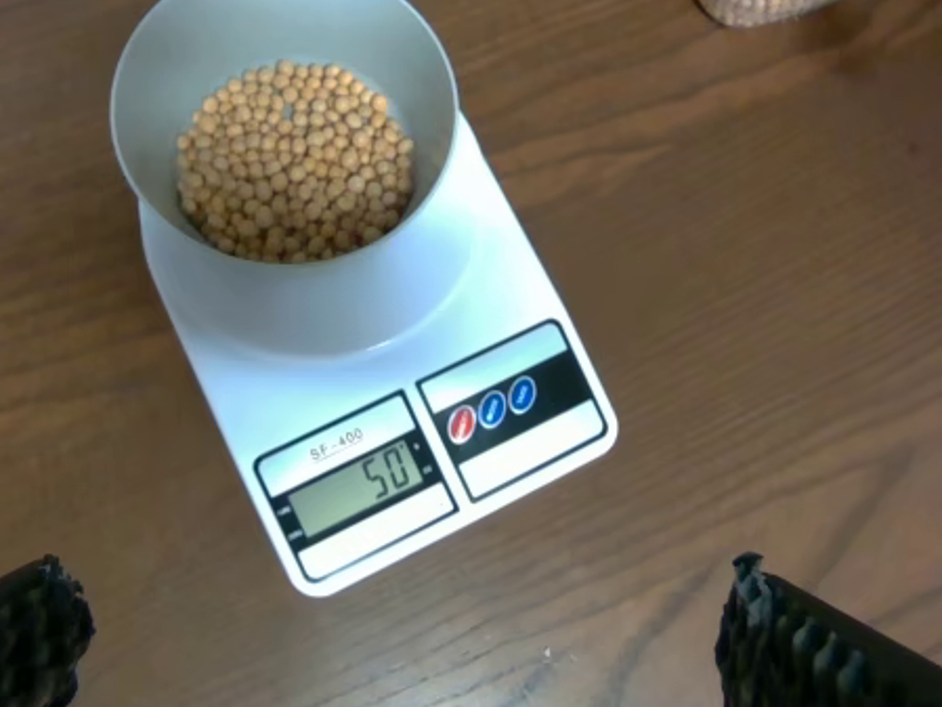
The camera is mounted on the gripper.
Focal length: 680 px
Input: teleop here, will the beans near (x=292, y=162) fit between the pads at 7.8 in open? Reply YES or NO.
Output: YES.
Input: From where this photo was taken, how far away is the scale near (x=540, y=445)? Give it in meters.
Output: About 0.290 m.
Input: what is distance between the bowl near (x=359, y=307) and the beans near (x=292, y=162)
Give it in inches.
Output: About 2.5 in.
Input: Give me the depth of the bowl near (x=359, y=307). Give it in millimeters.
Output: About 269 mm.
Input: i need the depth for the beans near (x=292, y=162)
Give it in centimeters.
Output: About 27.0 cm.
